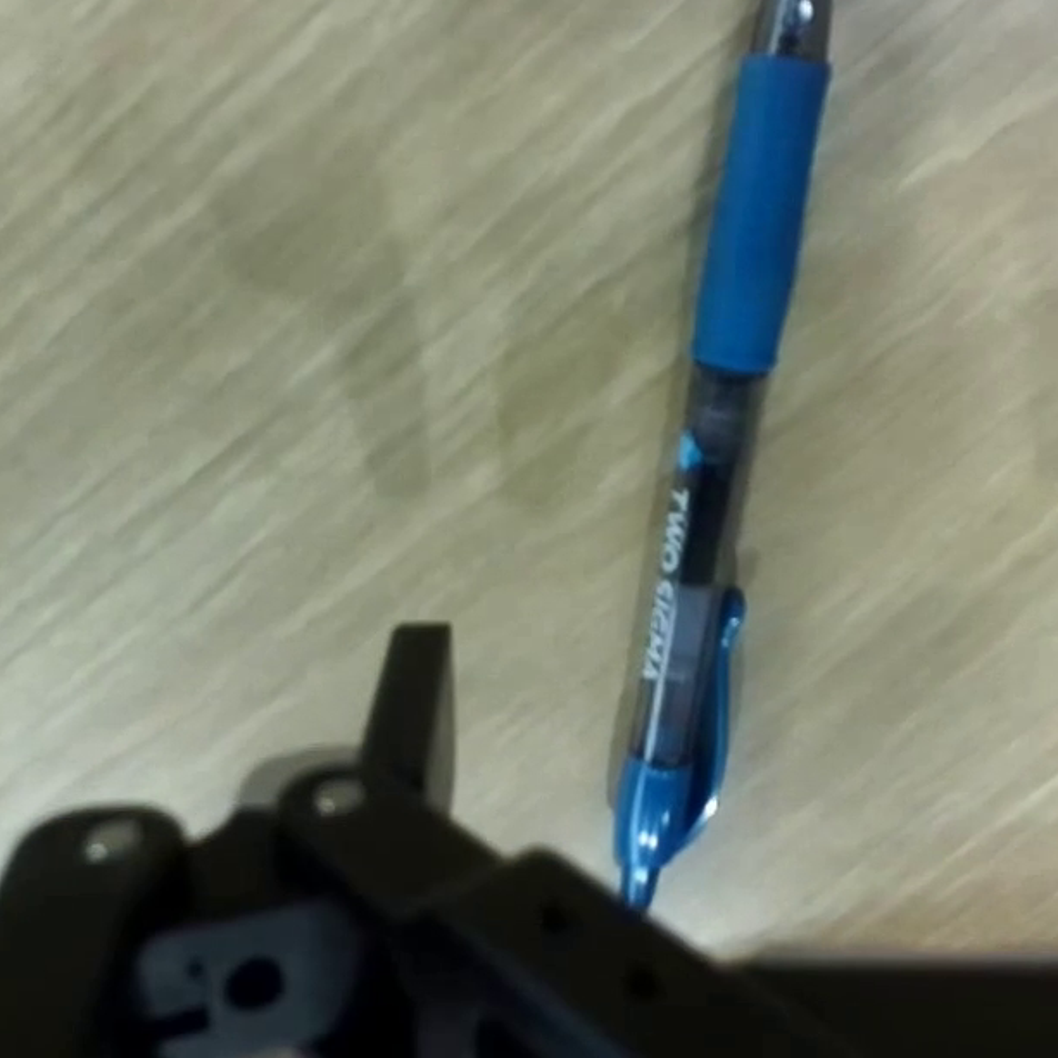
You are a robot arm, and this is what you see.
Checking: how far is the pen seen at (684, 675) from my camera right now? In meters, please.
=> 0.171
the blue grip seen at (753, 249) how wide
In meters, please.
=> 0.010
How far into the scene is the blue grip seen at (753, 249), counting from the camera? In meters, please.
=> 0.149
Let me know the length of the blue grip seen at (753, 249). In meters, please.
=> 0.036
